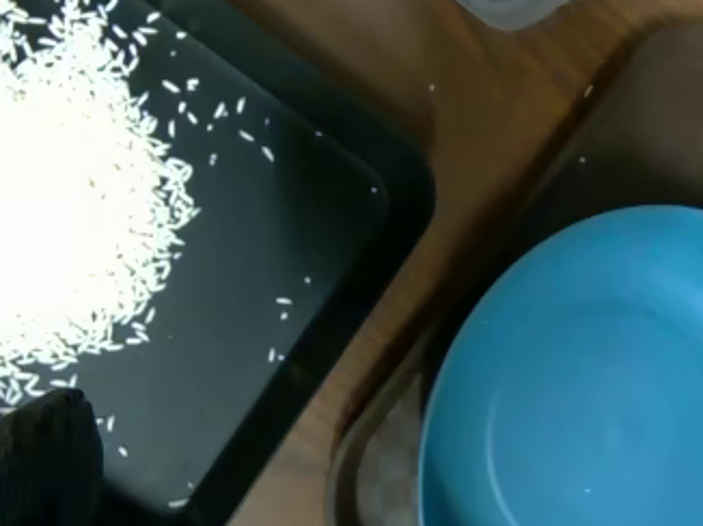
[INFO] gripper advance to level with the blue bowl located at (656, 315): 7.5 in
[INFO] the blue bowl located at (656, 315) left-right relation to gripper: right
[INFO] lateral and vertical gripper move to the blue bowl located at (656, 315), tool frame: right 4.2 in; down 5.0 in
